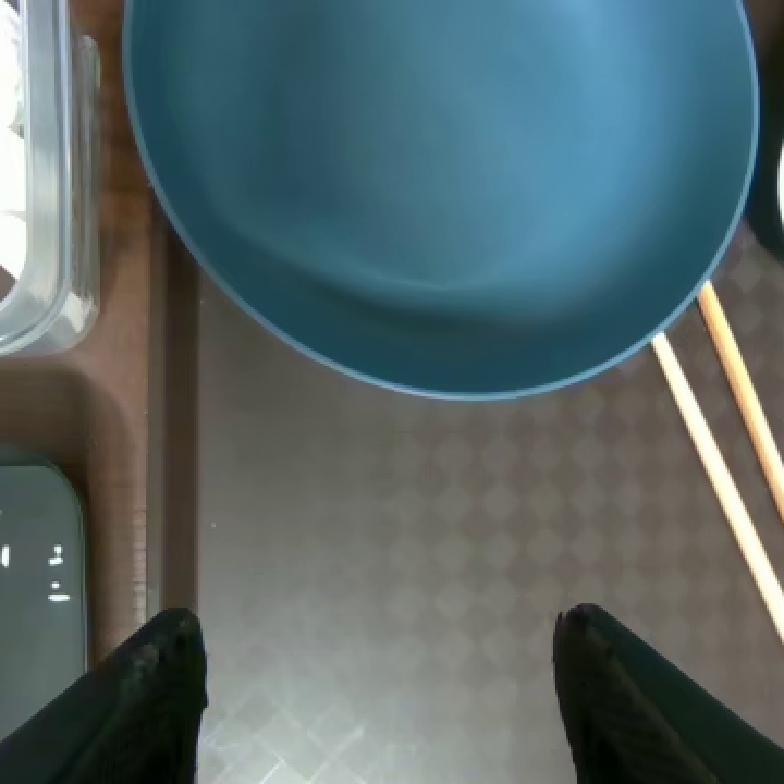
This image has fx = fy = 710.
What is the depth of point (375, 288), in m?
0.255
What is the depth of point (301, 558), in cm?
24.7
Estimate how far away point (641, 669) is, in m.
0.072
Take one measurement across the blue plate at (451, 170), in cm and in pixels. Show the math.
Actual span ≈ 18.7 cm
Edges: (162, 199), (741, 199)
Span in pixels = 741 − 162 = 579 px
